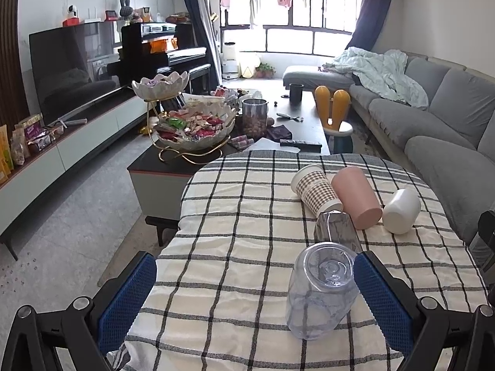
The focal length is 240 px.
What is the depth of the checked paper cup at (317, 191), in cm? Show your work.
True span ≈ 5.9 cm
Edge pixels: (302, 200), (330, 184)
Span in the image = √((330 − 302)² + (200 − 184)²) = 32 px
Depth = focal length × true span ÷ span in the image = 240 × 5.9 ÷ 32 = 44.2 cm
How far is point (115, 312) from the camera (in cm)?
6.3
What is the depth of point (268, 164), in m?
0.58
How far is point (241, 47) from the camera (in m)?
4.23
